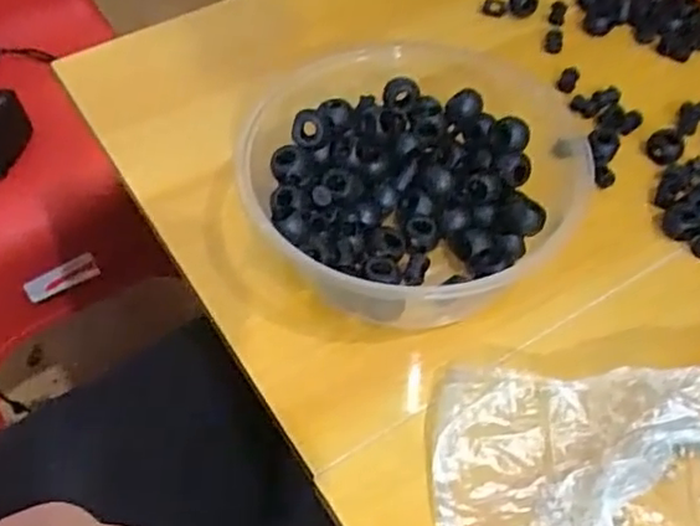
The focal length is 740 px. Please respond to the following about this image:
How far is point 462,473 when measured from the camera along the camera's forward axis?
280 millimetres

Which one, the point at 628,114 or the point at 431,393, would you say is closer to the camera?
the point at 431,393

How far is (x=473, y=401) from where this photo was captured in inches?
11.55

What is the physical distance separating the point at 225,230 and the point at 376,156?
8.1cm

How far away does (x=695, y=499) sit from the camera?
27.5 cm

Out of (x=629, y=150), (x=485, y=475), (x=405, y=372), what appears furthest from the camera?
(x=629, y=150)

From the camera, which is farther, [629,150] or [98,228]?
[98,228]

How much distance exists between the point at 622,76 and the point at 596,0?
61 mm

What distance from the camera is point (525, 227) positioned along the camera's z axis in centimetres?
32.3

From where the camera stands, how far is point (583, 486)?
0.893 ft

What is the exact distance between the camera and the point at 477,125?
1.160 ft

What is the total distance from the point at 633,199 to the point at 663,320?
6.9 centimetres

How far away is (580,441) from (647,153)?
6.77 inches

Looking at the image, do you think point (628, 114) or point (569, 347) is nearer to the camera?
point (569, 347)

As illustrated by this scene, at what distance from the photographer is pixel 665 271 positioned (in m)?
0.34

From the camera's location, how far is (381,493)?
27.8 cm

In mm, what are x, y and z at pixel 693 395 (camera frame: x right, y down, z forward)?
(128, 49, 277)

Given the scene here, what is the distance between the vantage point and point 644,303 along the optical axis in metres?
0.33

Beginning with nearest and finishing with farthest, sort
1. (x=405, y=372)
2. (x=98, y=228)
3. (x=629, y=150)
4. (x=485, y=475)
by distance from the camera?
(x=485, y=475), (x=405, y=372), (x=629, y=150), (x=98, y=228)

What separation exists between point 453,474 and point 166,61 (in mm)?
296

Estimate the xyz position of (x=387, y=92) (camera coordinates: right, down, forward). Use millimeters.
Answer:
(18, -80, 349)

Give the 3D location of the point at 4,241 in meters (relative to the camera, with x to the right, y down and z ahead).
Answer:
(-0.283, -0.018, 0.608)
